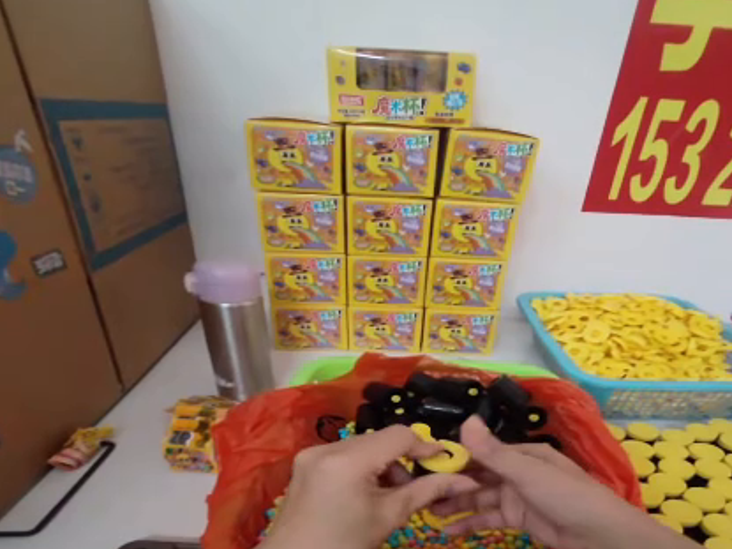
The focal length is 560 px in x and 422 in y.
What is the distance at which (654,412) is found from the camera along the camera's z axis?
580mm

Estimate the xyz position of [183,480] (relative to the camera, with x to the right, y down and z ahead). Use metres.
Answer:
(-0.168, 0.244, 0.481)

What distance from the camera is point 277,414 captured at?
44.9cm

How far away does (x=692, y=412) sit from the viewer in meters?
0.586

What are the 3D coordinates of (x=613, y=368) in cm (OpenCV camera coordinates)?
(30.1, 14.4, 64.4)

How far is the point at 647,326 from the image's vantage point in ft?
2.300

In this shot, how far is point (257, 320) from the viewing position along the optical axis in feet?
2.034

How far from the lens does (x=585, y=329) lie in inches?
26.88

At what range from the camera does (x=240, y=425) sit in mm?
429

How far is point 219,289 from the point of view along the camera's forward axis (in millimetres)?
590

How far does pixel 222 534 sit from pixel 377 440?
139mm

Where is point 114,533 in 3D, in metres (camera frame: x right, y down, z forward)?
(-0.202, 0.266, 0.407)

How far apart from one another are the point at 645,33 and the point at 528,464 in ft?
2.489

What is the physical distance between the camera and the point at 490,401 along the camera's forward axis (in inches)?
20.43
